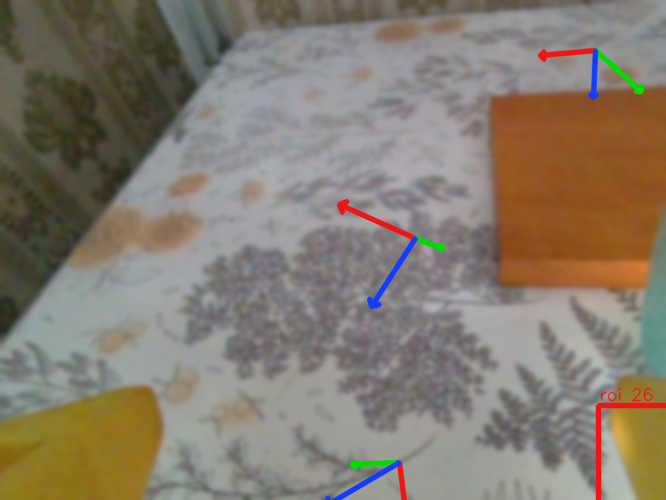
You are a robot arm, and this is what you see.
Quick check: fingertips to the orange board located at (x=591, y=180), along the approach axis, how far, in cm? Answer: ~12 centimetres
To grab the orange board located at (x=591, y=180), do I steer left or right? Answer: right
